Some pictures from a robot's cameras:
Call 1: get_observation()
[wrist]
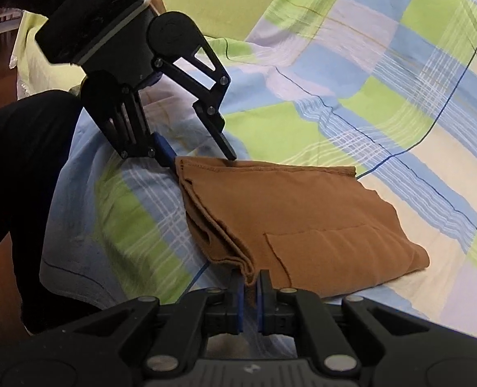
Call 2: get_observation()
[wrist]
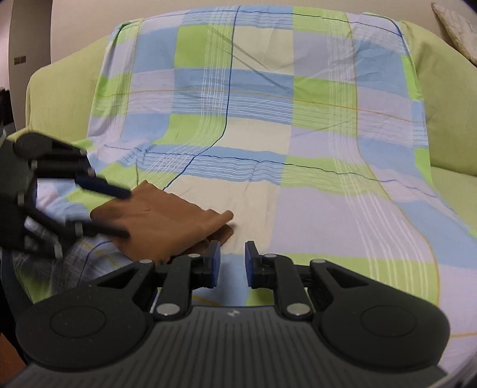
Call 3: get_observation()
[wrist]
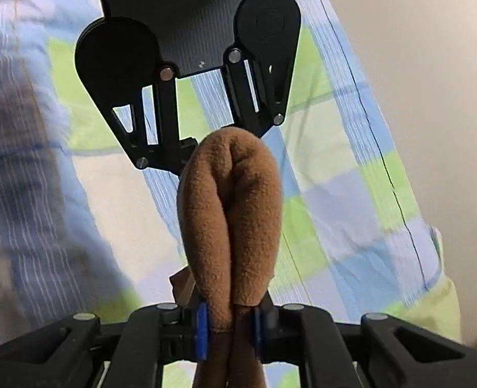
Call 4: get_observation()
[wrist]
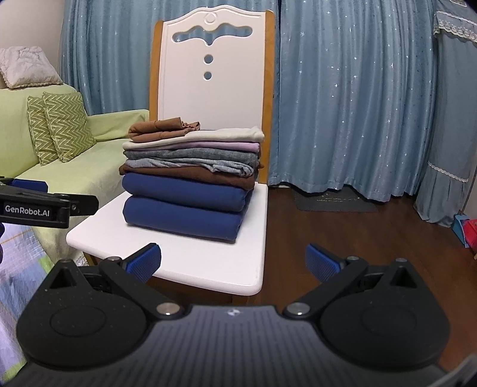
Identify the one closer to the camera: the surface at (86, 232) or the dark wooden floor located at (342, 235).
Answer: surface at (86, 232)
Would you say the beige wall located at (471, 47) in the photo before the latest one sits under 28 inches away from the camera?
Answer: no
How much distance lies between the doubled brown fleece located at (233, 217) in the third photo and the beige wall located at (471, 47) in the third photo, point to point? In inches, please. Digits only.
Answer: 46.7
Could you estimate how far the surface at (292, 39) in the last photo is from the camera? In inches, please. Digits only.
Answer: 39.0
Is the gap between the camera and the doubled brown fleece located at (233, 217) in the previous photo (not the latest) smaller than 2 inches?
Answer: no
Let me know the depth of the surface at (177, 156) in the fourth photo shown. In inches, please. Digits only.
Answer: 15.8
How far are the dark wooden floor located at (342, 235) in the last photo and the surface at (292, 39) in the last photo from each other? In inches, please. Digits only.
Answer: 45.5
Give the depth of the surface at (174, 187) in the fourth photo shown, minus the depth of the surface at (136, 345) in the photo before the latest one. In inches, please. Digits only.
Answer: 13.1
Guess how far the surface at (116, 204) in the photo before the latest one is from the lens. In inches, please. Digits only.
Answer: 19.4
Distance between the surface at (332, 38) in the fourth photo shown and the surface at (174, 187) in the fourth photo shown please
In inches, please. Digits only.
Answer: 48.5
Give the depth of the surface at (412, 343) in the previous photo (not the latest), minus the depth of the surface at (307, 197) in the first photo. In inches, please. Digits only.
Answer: -7.0
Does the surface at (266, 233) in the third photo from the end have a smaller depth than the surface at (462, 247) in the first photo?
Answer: yes
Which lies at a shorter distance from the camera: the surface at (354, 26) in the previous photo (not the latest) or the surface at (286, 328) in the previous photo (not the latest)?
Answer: surface at (286, 328) in the previous photo (not the latest)
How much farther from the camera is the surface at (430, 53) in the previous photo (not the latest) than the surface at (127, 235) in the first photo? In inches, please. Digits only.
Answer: 28.6
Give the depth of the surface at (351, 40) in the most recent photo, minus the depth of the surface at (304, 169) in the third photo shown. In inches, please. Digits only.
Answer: 6.4
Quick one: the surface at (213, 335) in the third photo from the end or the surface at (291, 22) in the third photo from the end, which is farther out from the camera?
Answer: surface at (291, 22) in the third photo from the end
